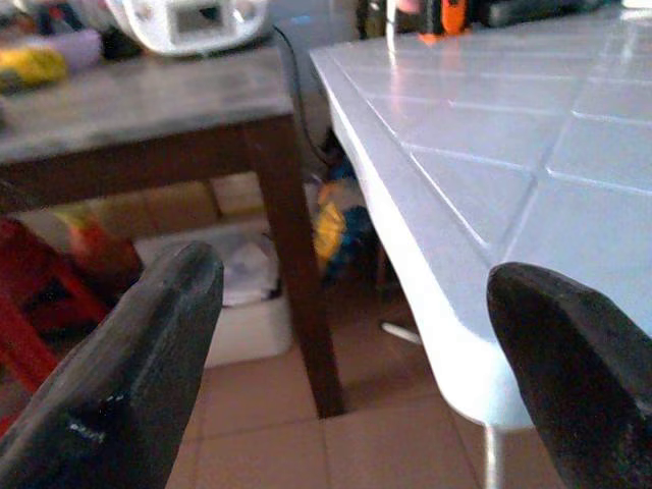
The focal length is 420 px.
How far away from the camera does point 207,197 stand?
3.554ft

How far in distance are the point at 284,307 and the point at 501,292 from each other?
951 millimetres

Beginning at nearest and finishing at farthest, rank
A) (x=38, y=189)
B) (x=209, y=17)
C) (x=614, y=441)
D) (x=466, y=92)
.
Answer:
(x=614, y=441) → (x=466, y=92) → (x=38, y=189) → (x=209, y=17)

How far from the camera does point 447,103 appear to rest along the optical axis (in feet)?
1.324

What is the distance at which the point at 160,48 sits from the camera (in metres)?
0.788

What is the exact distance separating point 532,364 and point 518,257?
0.394 ft

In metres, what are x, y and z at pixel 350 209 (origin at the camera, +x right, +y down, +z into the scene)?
(0.045, -0.077, 0.895)

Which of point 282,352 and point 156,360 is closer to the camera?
point 156,360

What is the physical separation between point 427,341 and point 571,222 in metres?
0.098

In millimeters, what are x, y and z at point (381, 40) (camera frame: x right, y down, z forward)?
(95, -379, 758)

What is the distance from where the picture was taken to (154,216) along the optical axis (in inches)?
42.52

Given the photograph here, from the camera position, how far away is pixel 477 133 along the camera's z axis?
32.8 cm

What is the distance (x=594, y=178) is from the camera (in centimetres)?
24.7

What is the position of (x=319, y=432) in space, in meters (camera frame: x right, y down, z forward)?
(-0.024, 0.417, 0.917)

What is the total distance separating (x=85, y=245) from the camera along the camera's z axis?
44.24 inches

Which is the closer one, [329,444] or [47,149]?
[47,149]

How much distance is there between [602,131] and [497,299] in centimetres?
27.6

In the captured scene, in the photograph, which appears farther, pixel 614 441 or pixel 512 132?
pixel 512 132

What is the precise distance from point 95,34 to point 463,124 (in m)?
0.903

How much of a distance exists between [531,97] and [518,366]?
1.213 ft

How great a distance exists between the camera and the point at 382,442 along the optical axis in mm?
879

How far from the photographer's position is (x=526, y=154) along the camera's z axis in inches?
11.22

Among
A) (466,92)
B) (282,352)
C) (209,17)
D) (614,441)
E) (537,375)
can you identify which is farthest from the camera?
(282,352)
